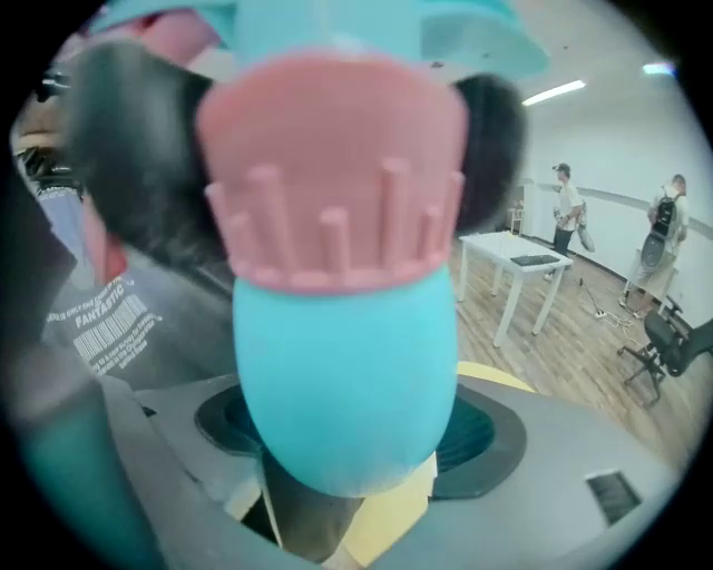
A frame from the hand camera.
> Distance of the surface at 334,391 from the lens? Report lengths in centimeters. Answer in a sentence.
It's roughly 5.0 centimeters from the lens.
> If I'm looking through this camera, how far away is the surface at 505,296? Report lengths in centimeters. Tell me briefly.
182.5 centimeters from the camera.
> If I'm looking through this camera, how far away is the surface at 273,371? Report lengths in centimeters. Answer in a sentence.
The camera is 5.3 centimeters from the surface at 273,371.
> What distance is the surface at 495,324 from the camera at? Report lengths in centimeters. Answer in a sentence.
Its depth is about 152.4 centimeters.
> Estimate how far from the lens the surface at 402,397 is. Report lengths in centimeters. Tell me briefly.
5.2 centimeters or so.
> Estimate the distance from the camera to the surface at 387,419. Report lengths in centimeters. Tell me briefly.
5.1 centimeters.
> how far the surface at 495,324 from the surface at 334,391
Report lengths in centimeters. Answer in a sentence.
They're about 218.8 centimeters apart.
